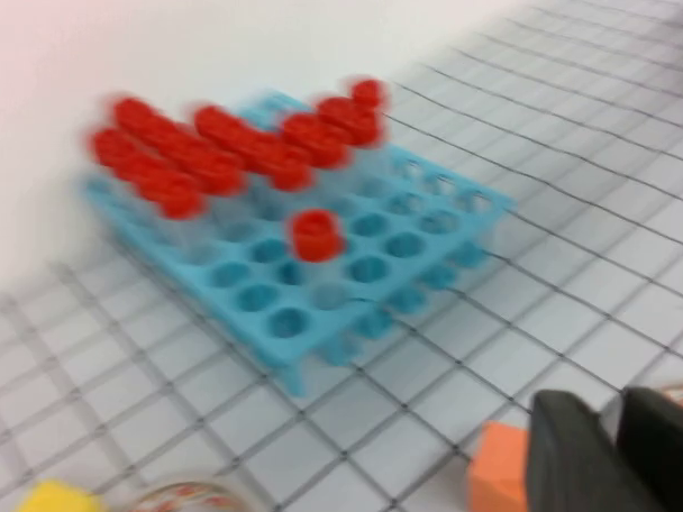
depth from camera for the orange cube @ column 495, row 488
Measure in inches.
12.9 inches
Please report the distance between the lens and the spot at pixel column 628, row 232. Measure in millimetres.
494 millimetres
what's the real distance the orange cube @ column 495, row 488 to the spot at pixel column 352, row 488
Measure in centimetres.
7.9 centimetres
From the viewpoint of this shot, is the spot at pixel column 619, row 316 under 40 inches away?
yes
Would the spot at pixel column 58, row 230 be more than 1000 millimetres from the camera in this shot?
no
